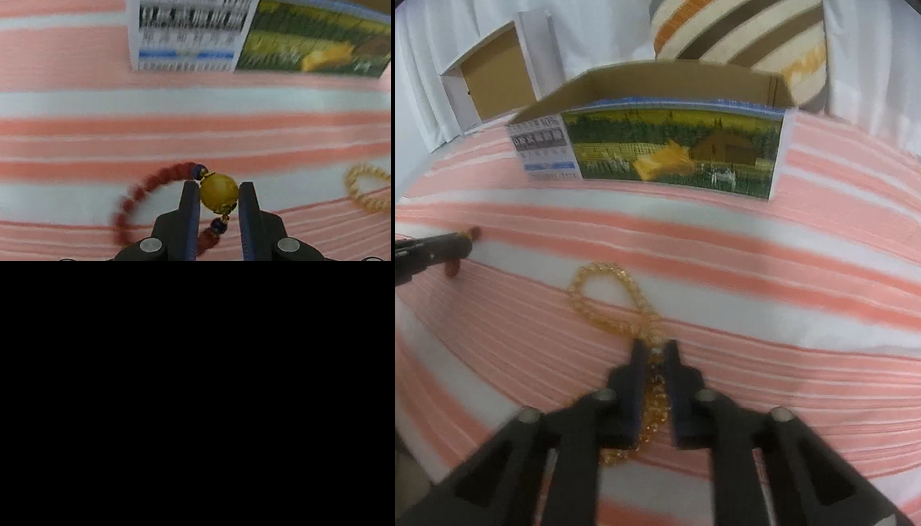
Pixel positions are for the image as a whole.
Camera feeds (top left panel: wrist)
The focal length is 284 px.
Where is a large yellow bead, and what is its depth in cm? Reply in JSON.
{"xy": [218, 192], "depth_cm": 11.2}
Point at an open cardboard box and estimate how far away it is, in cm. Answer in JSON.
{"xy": [265, 17], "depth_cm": 19.6}
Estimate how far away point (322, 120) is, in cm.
23.2
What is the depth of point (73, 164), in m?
0.164
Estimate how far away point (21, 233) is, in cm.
12.8
